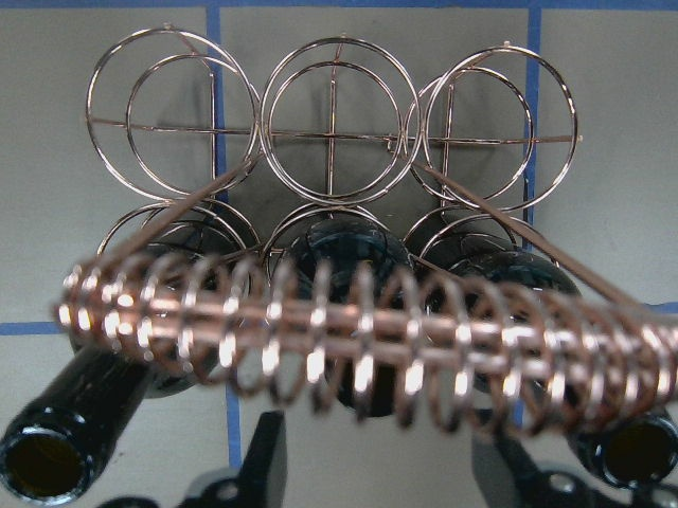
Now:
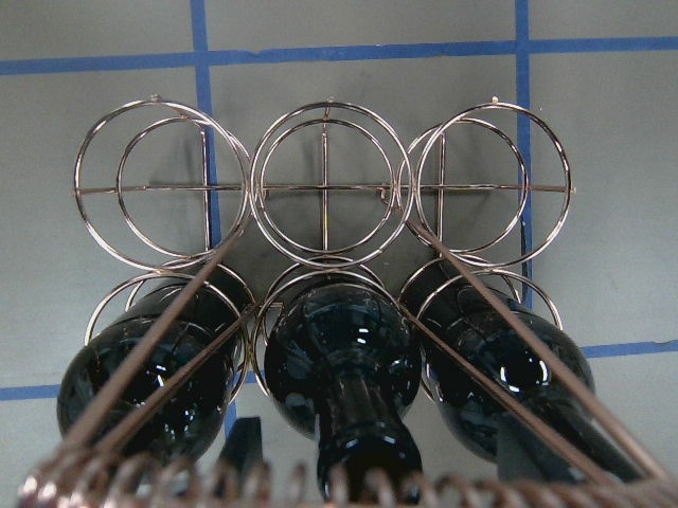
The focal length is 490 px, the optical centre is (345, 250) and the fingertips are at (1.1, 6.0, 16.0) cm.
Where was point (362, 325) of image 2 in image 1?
[368, 255]
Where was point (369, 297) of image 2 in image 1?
[375, 229]
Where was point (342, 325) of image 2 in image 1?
[348, 254]
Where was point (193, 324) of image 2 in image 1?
[199, 254]
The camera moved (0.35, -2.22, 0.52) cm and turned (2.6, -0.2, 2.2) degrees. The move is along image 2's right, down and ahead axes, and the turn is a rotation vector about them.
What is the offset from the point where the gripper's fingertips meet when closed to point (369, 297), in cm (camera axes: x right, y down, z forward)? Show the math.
Same point in image 1: (375, 229)
Lens distortion: small
Corrected for the turn = (375, 229) rotated by (-2.6, 0.2, -2.2) degrees = (376, 250)
Shift in y = 250 − 297 = -47 px
Pixels from centre = 250 − 250 = 0 px
Depth = (focal length × move down − pixels from centre × move ahead) ÷ shift = (490 × (-2.22) − 0 × 0.52) ÷ (-47) = (-1087.8 − 0) ÷ (-47) = -1087.8 ÷ (-47) = 23.1 cm
Right of the camera = (x − centre x) × depth ÷ focal length = (369 − 345) × 23.1 ÷ 490 = 1.1 cm
Down from the camera = (y − centre y) × depth ÷ focal length = (297 − 250) × 23.1 ÷ 490 = 2.2 cm
From the fingertips = (right, down, depth) − fingertips = (1.1, 2.2, 23.1) − (1.1, 6.0, 16.0) = (0.0, -3.8, 7.1) cm
Would closing now pinch that exact spot? no
